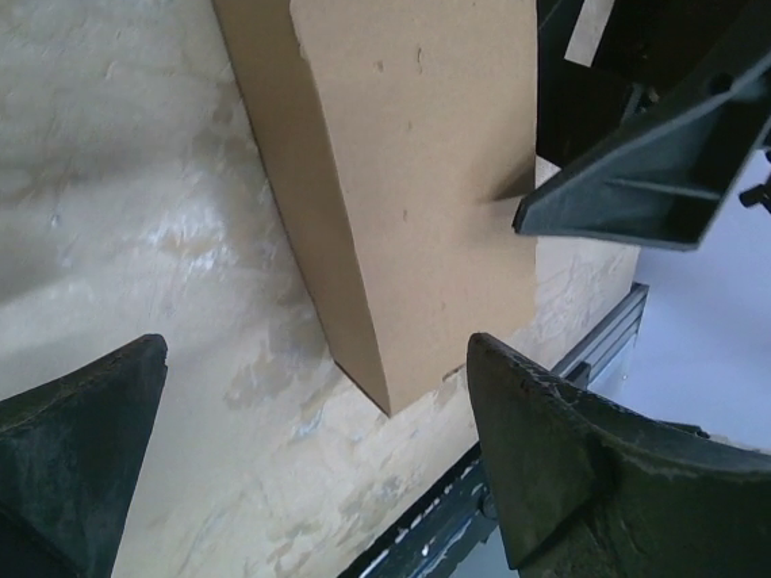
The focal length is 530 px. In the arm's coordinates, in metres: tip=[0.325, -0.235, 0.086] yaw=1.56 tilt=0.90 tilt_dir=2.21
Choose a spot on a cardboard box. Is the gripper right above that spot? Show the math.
Cardboard box: at (382, 46)
Spot straight below the gripper: (183, 278)
Gap right in the picture ≈ 0.038 m
Gap up in the picture ≈ 0.079 m
Picture right, in the arm's axes = (cos(yaw), sin(yaw)) = (cos(1.56), sin(1.56)) = (0.011, 1.000)
Picture up, in the arm's axes = (-sin(yaw), cos(yaw)) = (-1.000, 0.011)
Move = gap right × picture right + gap up × picture up = 0.038 × (0.011, 1.000) + 0.079 × (-1.000, 0.011) = (-0.079, 0.039) m
Goal = tip + move = (0.325, -0.235) + (-0.079, 0.039) = (0.246, -0.196) m
Distance to move = √((-0.079)² + 0.039²) = 0.088 m
Lined up (within 0.02 m)? 0.088 ≥ 0.02, so no
